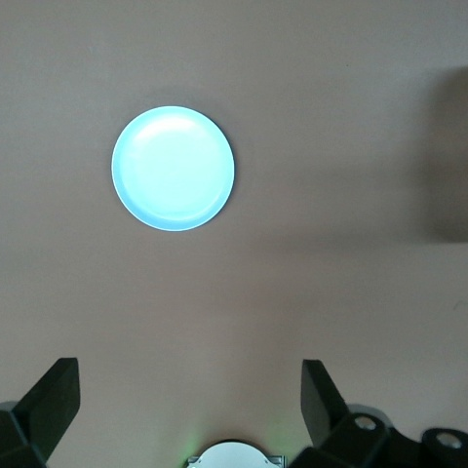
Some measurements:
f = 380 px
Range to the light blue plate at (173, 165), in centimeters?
Around 57 cm.
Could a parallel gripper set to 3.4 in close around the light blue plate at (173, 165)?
No.
